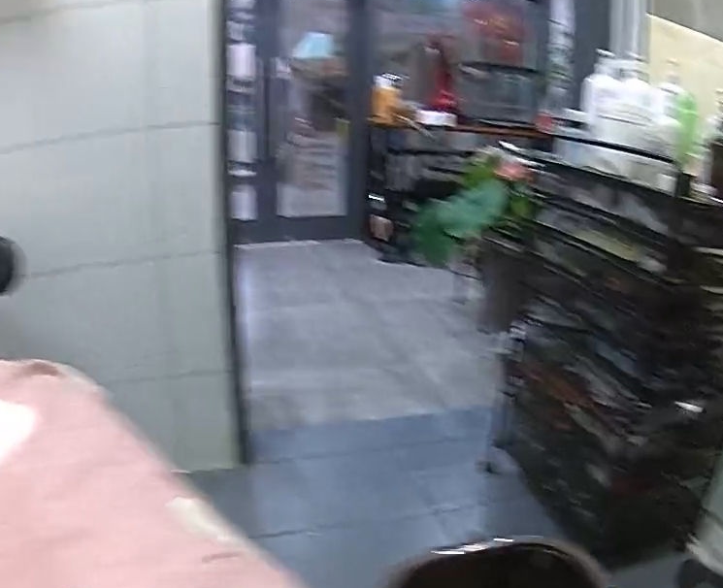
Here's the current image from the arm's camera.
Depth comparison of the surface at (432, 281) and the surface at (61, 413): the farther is the surface at (432, 281).
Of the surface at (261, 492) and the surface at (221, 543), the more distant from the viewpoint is the surface at (261, 492).
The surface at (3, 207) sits 1166 mm from the camera.
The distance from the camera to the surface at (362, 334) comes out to 2882 mm.
